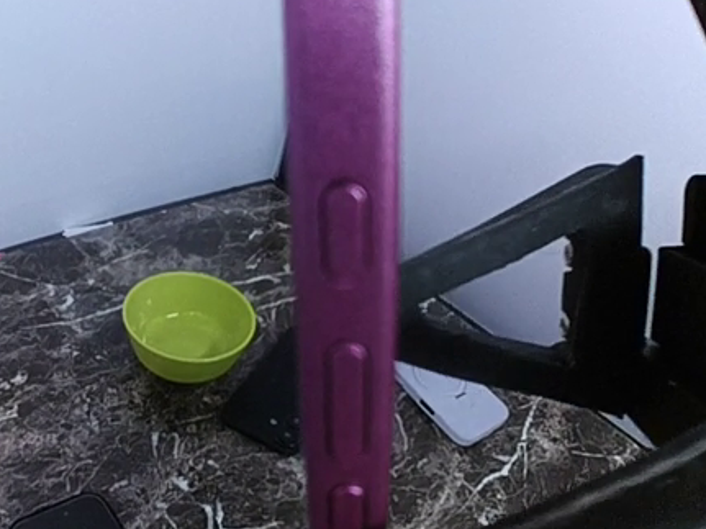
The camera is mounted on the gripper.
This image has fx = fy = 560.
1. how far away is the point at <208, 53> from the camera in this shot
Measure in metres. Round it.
~0.63 m.
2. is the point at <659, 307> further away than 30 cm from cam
No.
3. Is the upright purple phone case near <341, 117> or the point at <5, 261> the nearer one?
The upright purple phone case near <341, 117>.
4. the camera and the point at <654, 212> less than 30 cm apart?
No.
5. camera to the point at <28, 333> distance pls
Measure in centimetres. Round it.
~44 cm.
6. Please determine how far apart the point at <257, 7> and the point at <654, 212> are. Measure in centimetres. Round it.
~52 cm.
